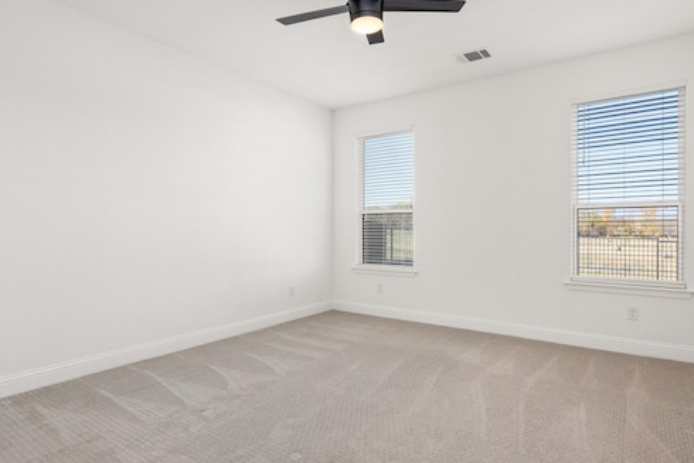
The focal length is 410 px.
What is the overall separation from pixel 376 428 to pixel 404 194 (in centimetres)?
328

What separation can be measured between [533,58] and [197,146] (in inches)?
132

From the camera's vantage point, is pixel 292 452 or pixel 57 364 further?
pixel 57 364

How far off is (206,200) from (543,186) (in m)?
3.36

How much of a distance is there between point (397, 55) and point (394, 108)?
127 centimetres

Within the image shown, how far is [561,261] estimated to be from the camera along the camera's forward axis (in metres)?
3.88

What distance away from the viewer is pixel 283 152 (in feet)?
16.7

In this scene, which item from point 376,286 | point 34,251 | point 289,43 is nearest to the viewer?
point 34,251

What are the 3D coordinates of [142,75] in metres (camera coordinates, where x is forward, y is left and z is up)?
(3.77, 1.74, 1.34)

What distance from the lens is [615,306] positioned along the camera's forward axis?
3583 mm

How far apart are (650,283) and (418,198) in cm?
252

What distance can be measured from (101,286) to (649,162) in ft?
15.6

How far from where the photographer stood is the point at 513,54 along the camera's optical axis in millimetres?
3788

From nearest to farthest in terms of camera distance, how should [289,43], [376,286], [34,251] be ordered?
1. [34,251]
2. [289,43]
3. [376,286]

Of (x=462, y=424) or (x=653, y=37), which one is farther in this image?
(x=653, y=37)

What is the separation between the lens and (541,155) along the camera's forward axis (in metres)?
4.01

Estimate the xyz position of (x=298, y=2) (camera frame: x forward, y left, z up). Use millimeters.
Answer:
(3088, 341, 1665)

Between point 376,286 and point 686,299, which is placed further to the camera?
point 376,286

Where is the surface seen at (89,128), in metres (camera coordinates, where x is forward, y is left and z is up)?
(3.45, 1.98, 0.80)

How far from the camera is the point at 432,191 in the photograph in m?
4.82

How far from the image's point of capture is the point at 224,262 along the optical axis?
4.42 m

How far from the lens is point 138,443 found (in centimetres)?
228

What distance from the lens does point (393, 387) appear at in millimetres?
2937
